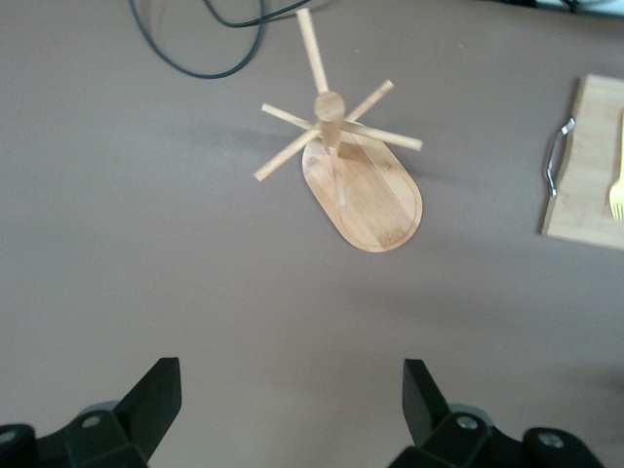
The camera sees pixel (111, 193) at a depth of 61.6 cm.
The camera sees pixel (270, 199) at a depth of 60.6 cm.
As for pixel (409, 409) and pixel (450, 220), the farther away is pixel (450, 220).
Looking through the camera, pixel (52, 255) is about 63.3 cm away.
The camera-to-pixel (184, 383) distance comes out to 64.9 cm.
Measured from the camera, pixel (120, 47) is 58.8 cm away.
